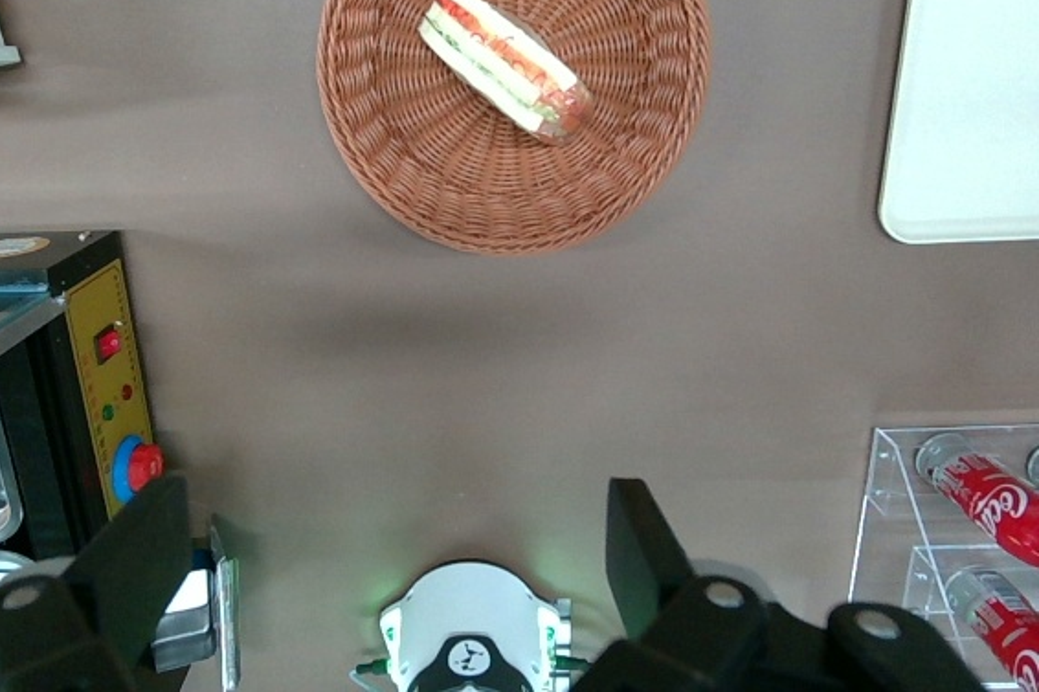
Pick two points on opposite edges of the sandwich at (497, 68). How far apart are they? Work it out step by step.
True span ~ 5.0 cm
Opposite edges: (479, 91), (527, 34)
Span in pixels = sqrt((527 - 479)**2 + (91 - 34)**2) = 75 px
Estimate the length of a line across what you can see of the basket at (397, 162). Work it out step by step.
True span ~ 29.1 cm
Opposite edges: (318, 50), (709, 50)
Span in pixels = 709 - 318 = 391 px
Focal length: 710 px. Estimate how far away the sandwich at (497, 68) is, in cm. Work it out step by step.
Distance from the camera = focal length * true span / span in pixels = 710 * 5.0 / 75 = 47.3 cm
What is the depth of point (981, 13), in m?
0.57
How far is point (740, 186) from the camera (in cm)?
61.3
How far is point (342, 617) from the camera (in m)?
0.76
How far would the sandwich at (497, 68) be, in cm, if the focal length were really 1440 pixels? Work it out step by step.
Distance from the camera = focal length * true span / span in pixels = 1440 * 5.0 / 75 = 96.0 cm
